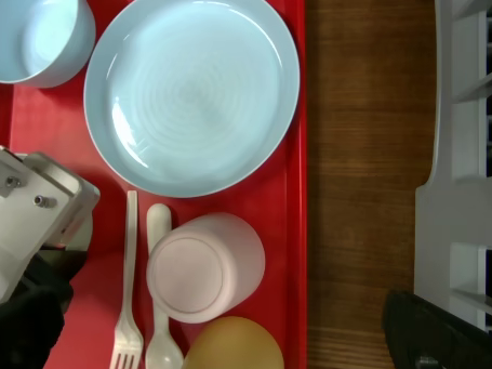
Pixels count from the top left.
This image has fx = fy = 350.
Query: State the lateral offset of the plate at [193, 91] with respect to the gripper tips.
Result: 27 millimeters to the left.
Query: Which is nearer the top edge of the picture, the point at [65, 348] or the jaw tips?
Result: The jaw tips.
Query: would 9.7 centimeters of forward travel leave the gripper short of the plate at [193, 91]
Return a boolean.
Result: True
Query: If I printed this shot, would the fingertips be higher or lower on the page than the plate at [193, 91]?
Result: Lower.
